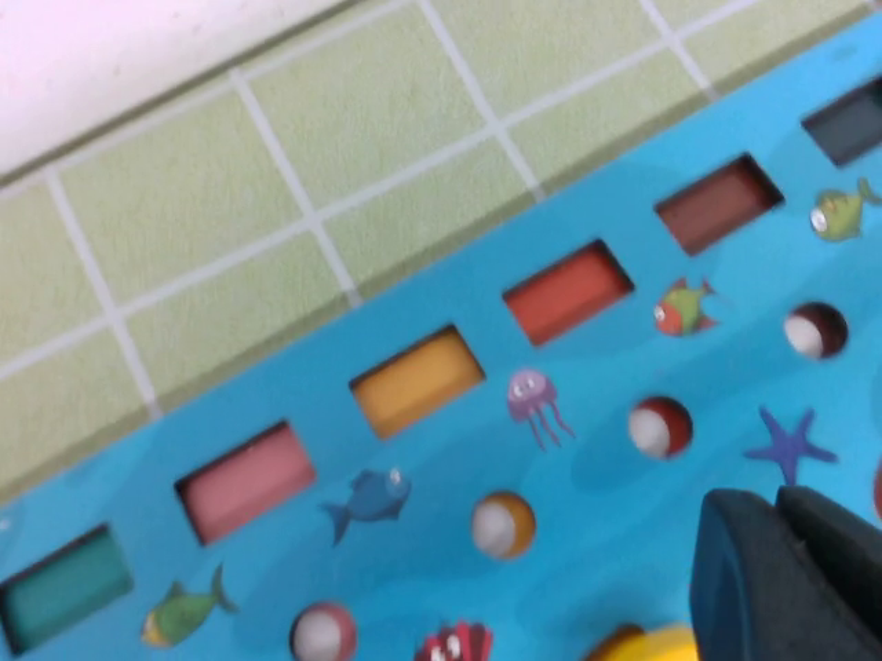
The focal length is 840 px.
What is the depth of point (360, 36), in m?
0.208
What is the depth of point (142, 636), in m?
0.157
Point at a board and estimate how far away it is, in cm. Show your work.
Location: (466, 474)
Edges: (408, 280), (608, 635)
Size in the image = √((608 - 408)² + (635 - 280)²) = 407 px
Real size ≈ 8.1 cm
Depth = focal length × real size / size in the image = 840 × 8.1 / 407 = 16.7 cm
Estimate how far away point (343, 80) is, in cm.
20.4
